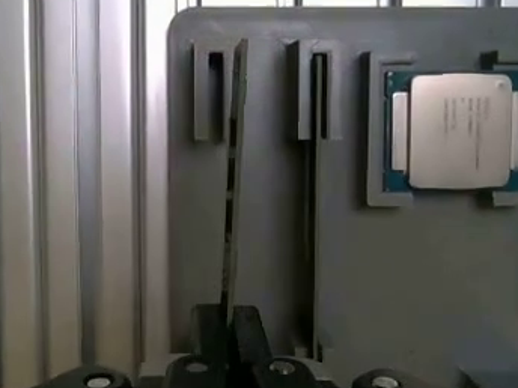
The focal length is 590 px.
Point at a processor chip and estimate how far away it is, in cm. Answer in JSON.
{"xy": [460, 112], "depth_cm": 21.2}
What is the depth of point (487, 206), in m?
0.228
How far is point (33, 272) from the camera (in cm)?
23.6
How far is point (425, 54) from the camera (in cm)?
22.4
